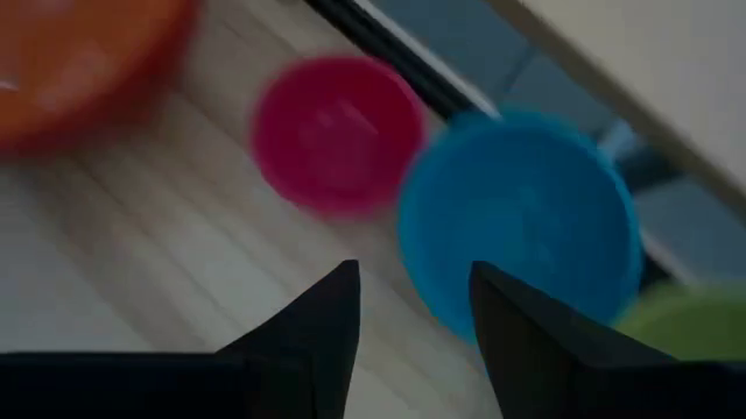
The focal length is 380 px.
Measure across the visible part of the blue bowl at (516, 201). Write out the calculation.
Physical size ≈ 14.7 cm
Edges: (400, 236), (631, 208)
Apparent size = √((631 − 400)² + (236 − 208)²) = 233 px
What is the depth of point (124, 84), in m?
0.20
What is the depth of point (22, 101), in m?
0.20
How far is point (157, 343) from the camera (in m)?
0.26
